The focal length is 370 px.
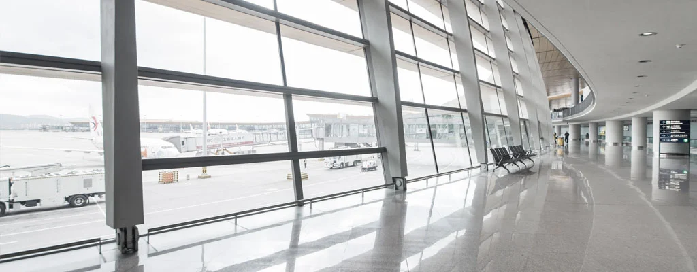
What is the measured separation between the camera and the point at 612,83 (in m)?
13.1

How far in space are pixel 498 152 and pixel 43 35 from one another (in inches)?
502

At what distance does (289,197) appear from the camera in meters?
6.57

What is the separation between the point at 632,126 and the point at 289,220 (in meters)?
38.6

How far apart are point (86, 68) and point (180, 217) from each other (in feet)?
7.44

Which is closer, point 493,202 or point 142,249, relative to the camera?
point 142,249

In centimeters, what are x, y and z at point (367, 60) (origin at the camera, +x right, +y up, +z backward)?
(46, 177, -859)

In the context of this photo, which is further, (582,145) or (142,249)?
(582,145)

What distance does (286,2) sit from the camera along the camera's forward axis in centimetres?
728

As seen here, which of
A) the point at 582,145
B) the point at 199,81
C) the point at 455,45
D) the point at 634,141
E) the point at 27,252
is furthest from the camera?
the point at 582,145

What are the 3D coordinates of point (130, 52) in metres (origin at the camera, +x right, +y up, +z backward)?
(-2.40, 0.92, -4.02)

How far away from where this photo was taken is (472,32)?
1656cm

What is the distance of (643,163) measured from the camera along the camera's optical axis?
16.0m

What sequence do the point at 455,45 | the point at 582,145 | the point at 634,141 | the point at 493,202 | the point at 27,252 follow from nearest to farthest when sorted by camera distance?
the point at 27,252 < the point at 493,202 < the point at 455,45 < the point at 634,141 < the point at 582,145

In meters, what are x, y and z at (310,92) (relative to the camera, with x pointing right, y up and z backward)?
(-0.71, 0.81, -6.75)

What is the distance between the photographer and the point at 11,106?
13.7 feet

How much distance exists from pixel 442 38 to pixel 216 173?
10.1 metres

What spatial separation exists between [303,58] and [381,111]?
2.18 meters

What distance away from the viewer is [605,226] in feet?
16.3

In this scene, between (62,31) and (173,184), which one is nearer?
(62,31)

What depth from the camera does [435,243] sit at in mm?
4188

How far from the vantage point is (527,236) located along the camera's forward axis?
4449mm

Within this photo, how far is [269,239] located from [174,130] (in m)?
2.31
